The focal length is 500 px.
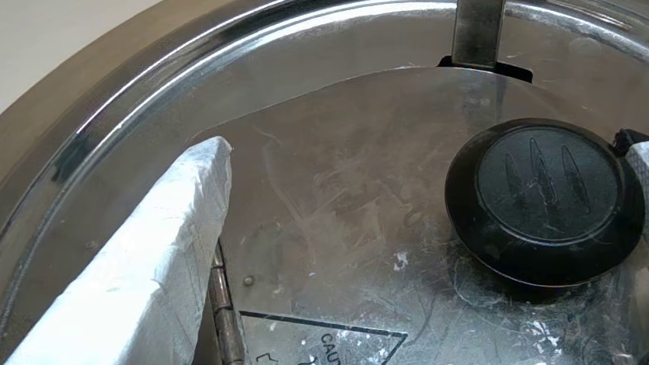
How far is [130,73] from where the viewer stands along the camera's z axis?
17.6 cm

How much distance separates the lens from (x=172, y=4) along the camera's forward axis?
0.199m

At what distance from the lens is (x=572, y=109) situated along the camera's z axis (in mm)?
142

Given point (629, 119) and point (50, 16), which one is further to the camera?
point (50, 16)

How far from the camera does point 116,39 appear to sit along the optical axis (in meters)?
0.190

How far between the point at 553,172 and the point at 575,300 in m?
0.033

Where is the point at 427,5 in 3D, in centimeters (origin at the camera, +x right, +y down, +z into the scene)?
(3.7, -6.3, 17.5)

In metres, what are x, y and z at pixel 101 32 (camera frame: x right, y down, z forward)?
(-0.088, -0.060, 0.210)

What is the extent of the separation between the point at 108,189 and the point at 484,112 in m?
0.116

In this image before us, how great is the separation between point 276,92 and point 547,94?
3.39 inches

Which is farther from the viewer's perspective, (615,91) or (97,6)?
(97,6)

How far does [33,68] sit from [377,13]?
0.438 ft

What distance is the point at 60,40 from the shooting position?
0.692ft

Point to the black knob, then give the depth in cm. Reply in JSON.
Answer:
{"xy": [544, 197], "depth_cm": 10.2}

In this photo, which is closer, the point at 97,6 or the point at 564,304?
the point at 564,304

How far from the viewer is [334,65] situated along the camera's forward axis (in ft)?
0.558

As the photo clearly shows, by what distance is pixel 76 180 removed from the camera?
16.0cm

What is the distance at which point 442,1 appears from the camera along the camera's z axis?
17.5 cm

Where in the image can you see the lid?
(351, 199)
